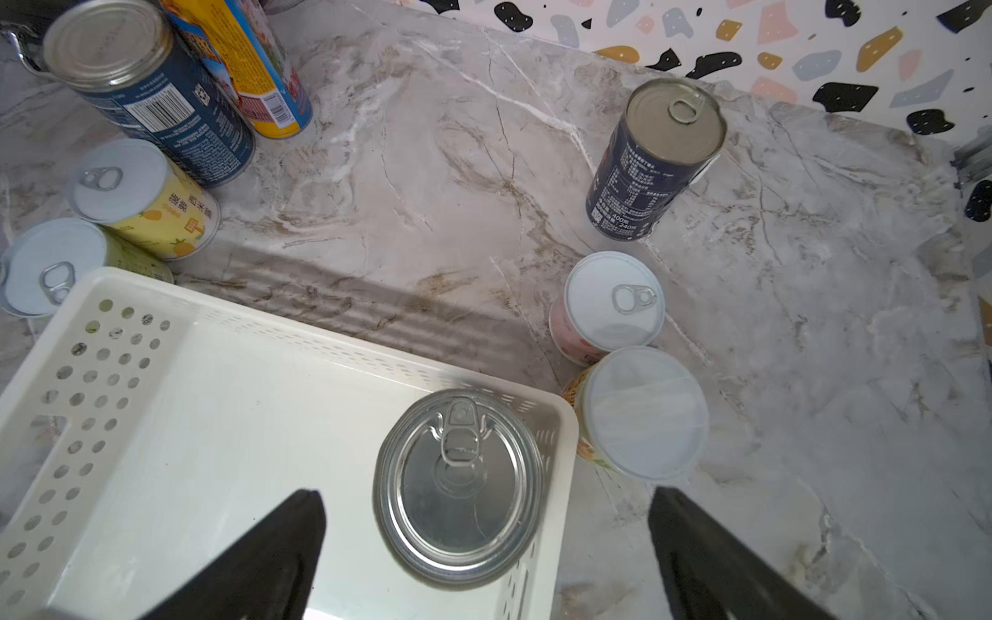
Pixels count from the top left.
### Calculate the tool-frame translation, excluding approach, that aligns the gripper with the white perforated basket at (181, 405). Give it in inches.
9.9 inches left and 4.1 inches down

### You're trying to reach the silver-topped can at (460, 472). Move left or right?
Left

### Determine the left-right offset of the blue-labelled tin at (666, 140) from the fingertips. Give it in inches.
4.9 inches right

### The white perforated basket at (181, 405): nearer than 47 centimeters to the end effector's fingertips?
Yes

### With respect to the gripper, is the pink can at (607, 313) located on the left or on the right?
Right

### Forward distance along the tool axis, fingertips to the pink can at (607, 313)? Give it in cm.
About 16.7 centimeters

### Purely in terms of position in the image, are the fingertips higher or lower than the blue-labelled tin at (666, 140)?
Lower

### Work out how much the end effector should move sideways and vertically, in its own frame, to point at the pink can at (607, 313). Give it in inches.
3.4 inches right and 1.2 inches down

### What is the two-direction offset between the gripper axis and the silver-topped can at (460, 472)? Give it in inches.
0.6 inches left and 2.4 inches down

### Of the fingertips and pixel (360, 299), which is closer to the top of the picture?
Pixel (360, 299)

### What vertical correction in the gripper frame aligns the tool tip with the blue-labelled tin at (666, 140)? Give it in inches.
3.0 inches up

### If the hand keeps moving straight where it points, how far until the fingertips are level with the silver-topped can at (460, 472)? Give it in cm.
About 6.1 centimeters

